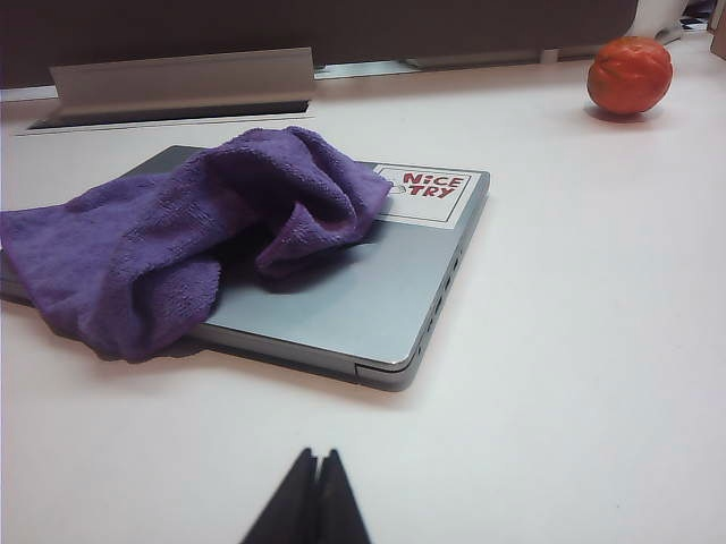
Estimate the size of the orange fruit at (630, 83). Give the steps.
Actual span: about 7.4 cm
Opposite edges: (630, 36), (630, 112)
Span in pixels = 112 - 36 = 76 px
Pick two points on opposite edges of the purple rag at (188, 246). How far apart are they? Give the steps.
Actual span: about 24.6 cm
Opposite edges: (31, 299), (387, 181)
Span in pixels = sqrt((387 - 31)^2 + (299 - 181)^2) = 375 px
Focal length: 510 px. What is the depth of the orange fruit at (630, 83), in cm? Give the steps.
Depth = focal length * actual span / span in pixels = 510 * 7.4 / 76 = 49.7 cm
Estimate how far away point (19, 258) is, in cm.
35.8
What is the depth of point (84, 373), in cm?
29.8
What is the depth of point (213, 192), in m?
0.31
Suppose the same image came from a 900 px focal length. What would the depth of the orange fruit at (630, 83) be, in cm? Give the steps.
Depth = focal length * actual span / span in pixels = 900 * 7.4 / 76 = 87.6 cm
